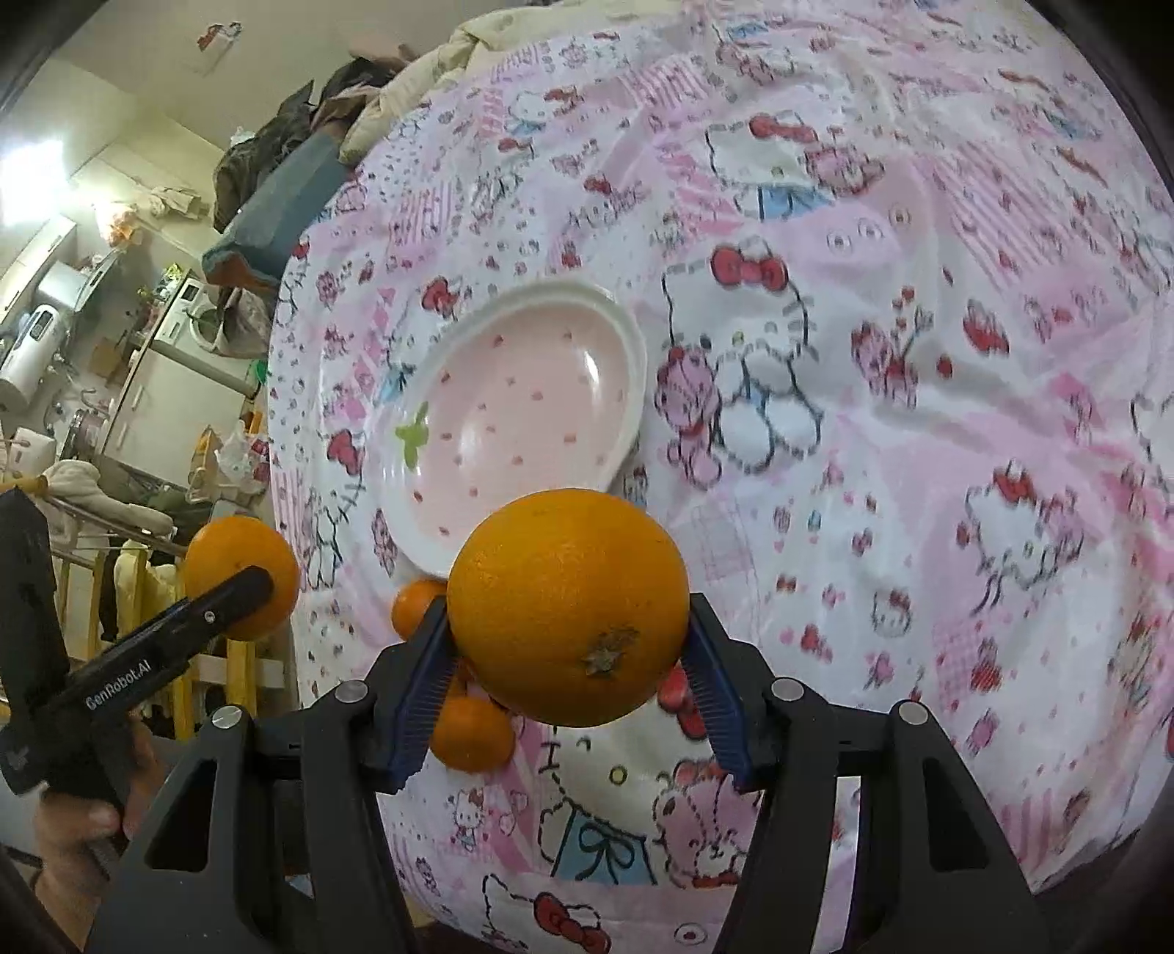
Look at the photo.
> What's the large orange at (569, 591)'s width?
Approximately 5.6 centimetres
